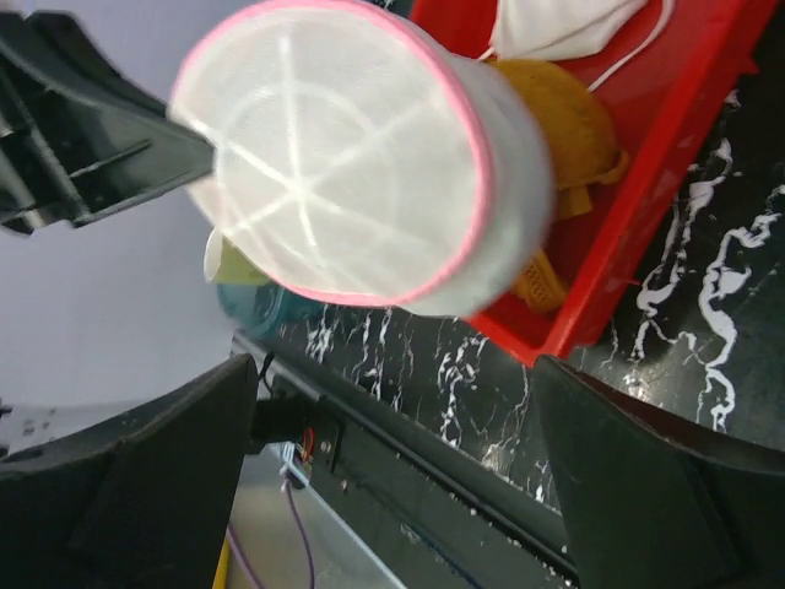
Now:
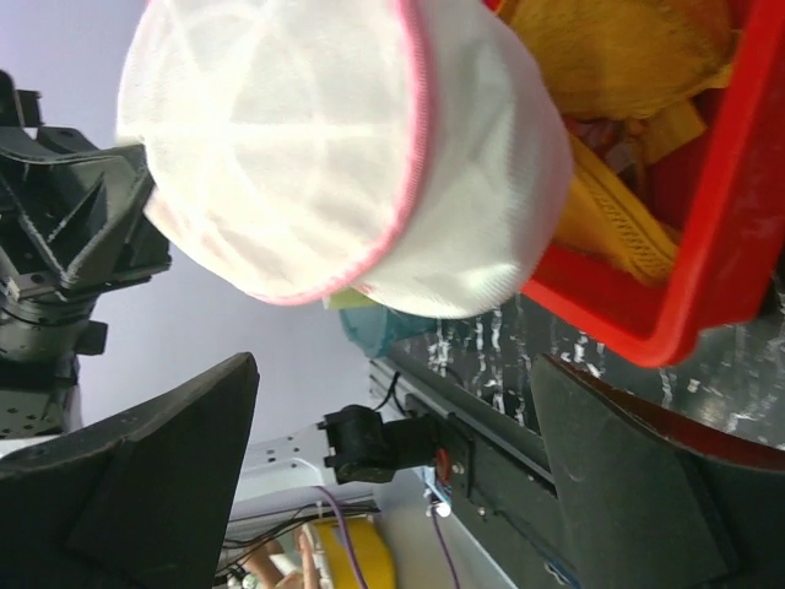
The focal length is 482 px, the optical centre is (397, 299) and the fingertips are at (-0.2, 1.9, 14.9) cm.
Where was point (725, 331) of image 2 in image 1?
[574, 351]
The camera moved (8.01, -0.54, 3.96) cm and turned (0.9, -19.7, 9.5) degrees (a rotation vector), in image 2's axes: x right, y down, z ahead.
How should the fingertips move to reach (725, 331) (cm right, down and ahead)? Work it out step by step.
Match in image 1: (574, 351)
Lens distortion: small
Corrected for the turn = (574, 351) rotated by (-0.9, 19.7, -9.5) degrees = (808, 319)
Disparity in x = 808 − 725 = 83 px
Pixels from centre = 808 − 397 = 411 px
Depth = (focal length × move right − pixels from centre × move ahead) ÷ disparity = (482 × 8.01 − 411 × 3.96) ÷ 83 = (3860.82 − 1627.56) ÷ 83 = 2233.26 ÷ 83 = 26.9 cm
Right of the camera ≈ 18.6 cm
Down from the camera ≈ 1.8 cm
From the fingertips = (right, down, depth) − fingertips = (18.6, 1.8, 26.9) − (-0.2, 1.9, 14.9) = (18.8, -0.1, 12.0) cm
Is that point where the fingertips would close? no
